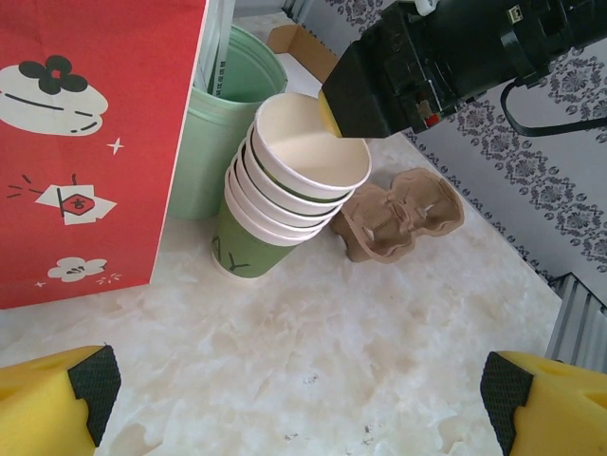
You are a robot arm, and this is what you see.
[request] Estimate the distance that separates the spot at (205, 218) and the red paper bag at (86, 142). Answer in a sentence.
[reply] Measured in 3D, the distance from the spot at (205, 218) to the red paper bag at (86, 142) is 219 millimetres.
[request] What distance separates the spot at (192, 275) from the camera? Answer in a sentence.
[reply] The distance from the camera to the spot at (192, 275) is 355 millimetres.
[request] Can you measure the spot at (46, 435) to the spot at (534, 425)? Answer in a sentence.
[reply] The distance from the spot at (46, 435) to the spot at (534, 425) is 97 millimetres.
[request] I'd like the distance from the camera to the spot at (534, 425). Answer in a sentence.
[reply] Relative to the camera, the spot at (534, 425) sits at a depth of 76 millimetres.
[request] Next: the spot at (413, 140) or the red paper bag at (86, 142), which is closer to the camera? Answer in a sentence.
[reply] Of the red paper bag at (86, 142) and the spot at (413, 140), the one nearer the lens is the red paper bag at (86, 142).
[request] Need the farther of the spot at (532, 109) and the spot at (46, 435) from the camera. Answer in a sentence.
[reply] As for the spot at (532, 109) and the spot at (46, 435), the farther away is the spot at (532, 109).
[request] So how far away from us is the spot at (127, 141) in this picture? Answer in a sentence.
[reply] Relative to the camera, the spot at (127, 141) sits at a depth of 184 millimetres.
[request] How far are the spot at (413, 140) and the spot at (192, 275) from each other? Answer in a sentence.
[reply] Taking depth into account, the spot at (413, 140) and the spot at (192, 275) are 550 millimetres apart.
